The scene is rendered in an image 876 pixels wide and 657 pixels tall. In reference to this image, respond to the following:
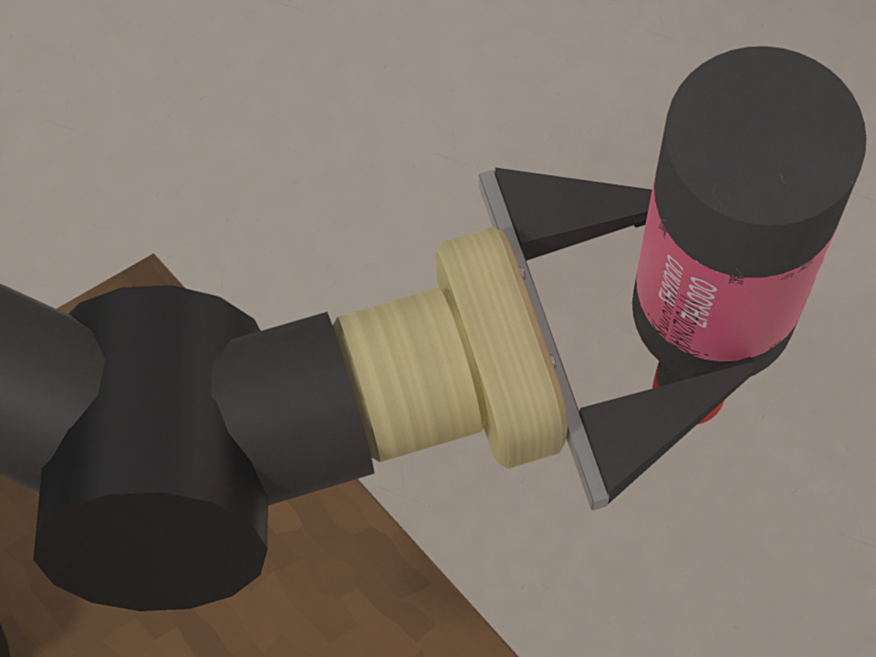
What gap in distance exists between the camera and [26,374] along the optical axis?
0.637 meters

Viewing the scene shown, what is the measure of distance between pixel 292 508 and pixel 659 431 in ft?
1.099

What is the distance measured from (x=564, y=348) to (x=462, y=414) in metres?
1.467

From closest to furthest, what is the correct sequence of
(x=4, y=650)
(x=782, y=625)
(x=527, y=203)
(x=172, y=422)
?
(x=172, y=422) < (x=527, y=203) < (x=4, y=650) < (x=782, y=625)

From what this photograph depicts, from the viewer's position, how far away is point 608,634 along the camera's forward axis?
6.254 feet

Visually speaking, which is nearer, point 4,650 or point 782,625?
point 4,650

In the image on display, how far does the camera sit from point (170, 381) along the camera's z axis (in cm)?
63.9

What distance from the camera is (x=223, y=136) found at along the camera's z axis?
231.2cm

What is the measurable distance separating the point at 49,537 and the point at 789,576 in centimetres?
141.1

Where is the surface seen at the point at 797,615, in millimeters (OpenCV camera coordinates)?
(357, 285, 1918)

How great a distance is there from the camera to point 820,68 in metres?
0.586

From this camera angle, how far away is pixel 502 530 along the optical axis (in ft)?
6.492

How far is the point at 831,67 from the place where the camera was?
7.799ft

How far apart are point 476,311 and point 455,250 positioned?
2.5 cm

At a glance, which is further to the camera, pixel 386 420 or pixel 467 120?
pixel 467 120

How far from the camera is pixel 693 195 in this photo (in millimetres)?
572

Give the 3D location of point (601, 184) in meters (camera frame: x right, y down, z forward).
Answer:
(0.059, -0.052, 0.695)

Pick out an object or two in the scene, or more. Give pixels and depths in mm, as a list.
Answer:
- bottle (743, 208): 570 mm
